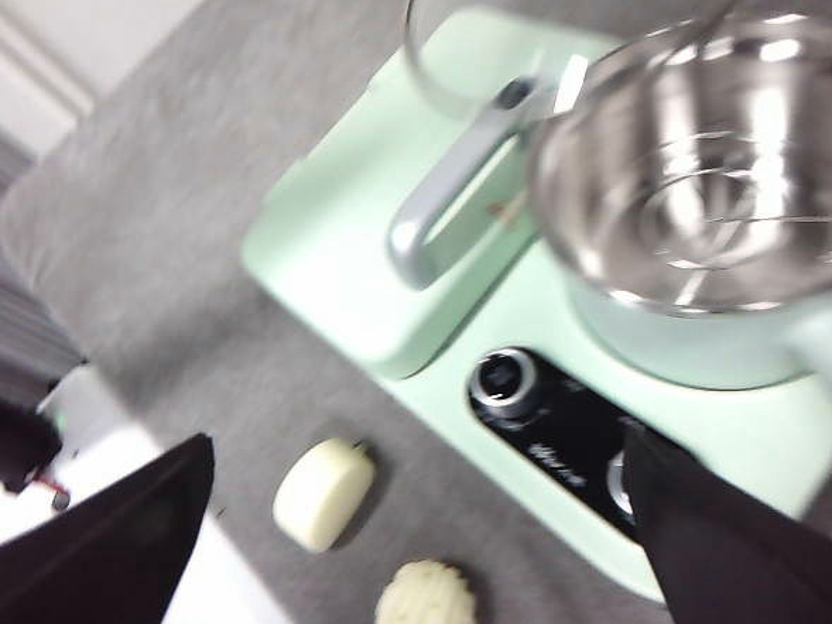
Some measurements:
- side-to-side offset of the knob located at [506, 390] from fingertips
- right by 4.4 centimeters
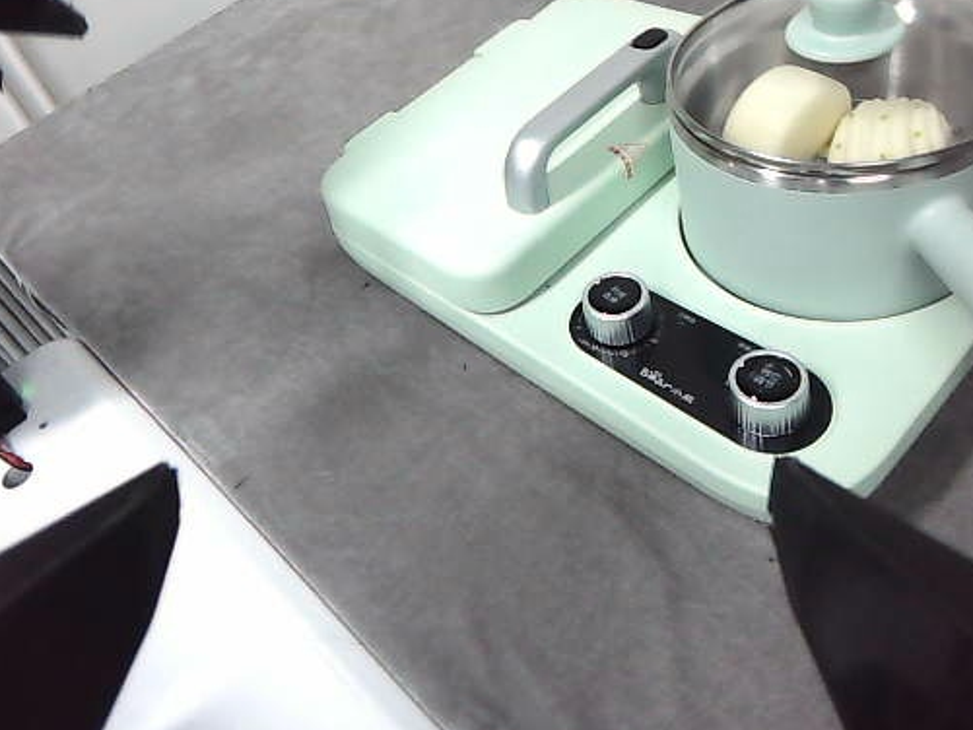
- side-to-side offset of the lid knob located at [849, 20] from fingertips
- right by 15.6 centimeters
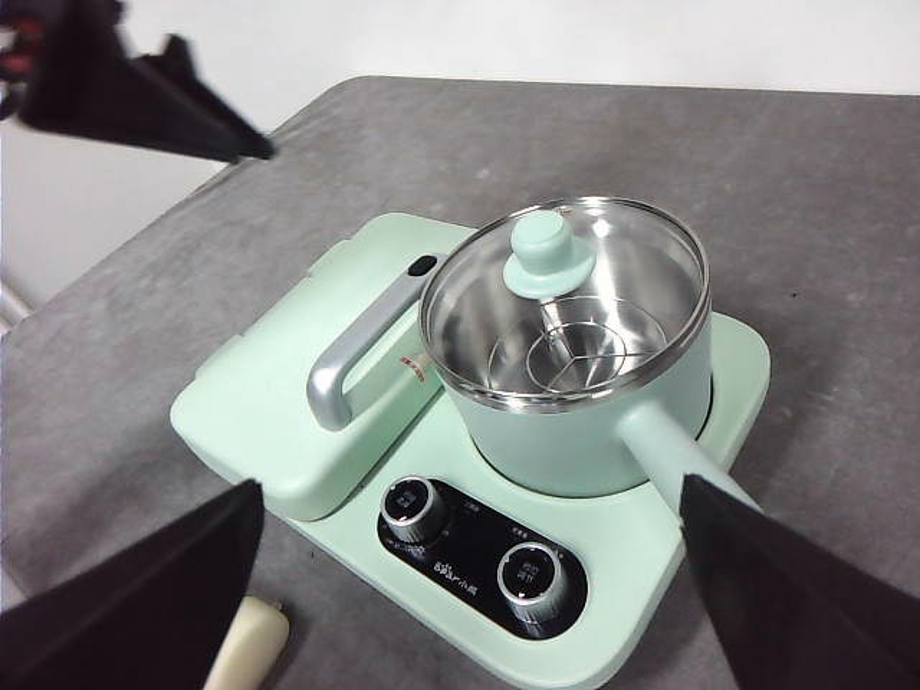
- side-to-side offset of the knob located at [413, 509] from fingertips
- left by 3.3 centimeters
